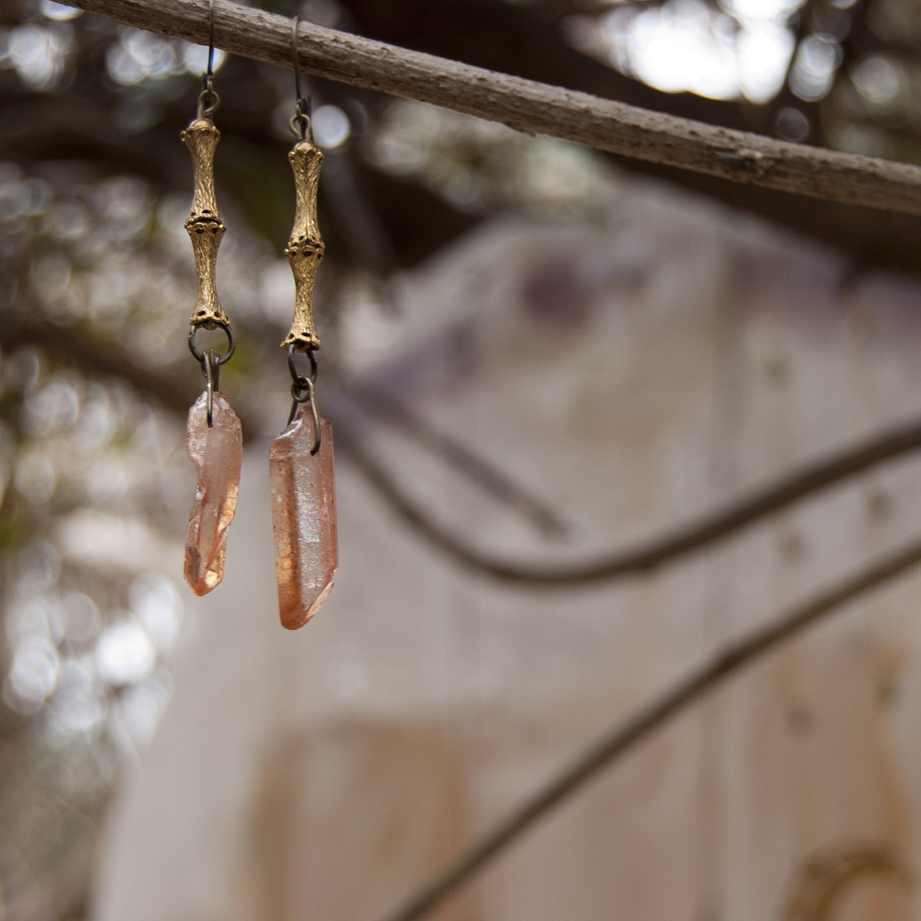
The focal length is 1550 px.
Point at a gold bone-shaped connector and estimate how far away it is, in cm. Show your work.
Position in the image: (203, 221)
Endpoints: (200, 118), (209, 326)
Apparent size = √((209 − 200)² + (326 − 118)²) = 208 px
Actual size ≈ 2.7 cm
Depth = focal length × actual size ÷ apparent size = 1550 × 2.7 ÷ 208 = 20.1 cm
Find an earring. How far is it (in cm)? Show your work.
Position in the image: (306, 422)
Endpoints: (297, 16), (301, 625)
Apparent size = √((301 − 297)² + (625 − 16)²) = 609 px
Actual size ≈ 7.7 cm
Depth = focal length × actual size ÷ apparent size = 1550 × 7.7 ÷ 609 = 19.6 cm
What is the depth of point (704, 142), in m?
0.213
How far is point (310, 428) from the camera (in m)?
0.199
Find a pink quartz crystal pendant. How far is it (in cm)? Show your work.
Position in the image: (302, 518)
Endpoints: (300, 626), (304, 407)
Apparent size = √((304 − 300)² + (626 − 407)²) = 219 px
Actual size ≈ 2.8 cm
Depth = focal length × actual size ÷ apparent size = 1550 × 2.8 ÷ 219 = 19.8 cm
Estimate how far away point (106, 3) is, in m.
0.193
